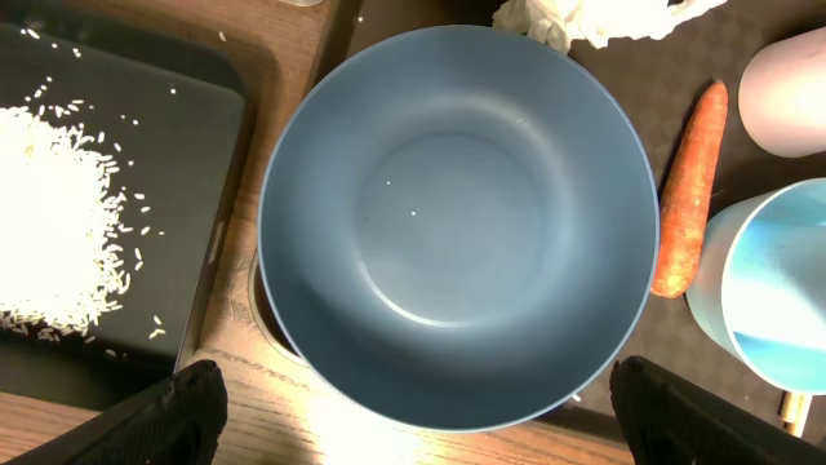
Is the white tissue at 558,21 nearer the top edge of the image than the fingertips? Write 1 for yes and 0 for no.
1.
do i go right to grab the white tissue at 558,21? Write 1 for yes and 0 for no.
1
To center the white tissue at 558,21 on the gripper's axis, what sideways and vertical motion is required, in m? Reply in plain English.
The alignment correction needed for the white tissue at 558,21 in the gripper frame is 0.081 metres to the right and 0.076 metres up.
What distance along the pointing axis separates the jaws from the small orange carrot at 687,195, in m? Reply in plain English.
Counting only the direction the gripper points, the small orange carrot at 687,195 is ahead of the jaw tips by 0.158 metres.
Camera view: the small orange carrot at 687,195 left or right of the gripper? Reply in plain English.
Compared with the jaws, the small orange carrot at 687,195 is off to the right.
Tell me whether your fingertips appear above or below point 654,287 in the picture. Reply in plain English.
The fingertips appear below point 654,287 in the picture.
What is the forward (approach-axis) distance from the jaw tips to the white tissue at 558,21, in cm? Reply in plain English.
The fingertips would draw level with the white tissue at 558,21 after a forward move of 19.3 centimetres.
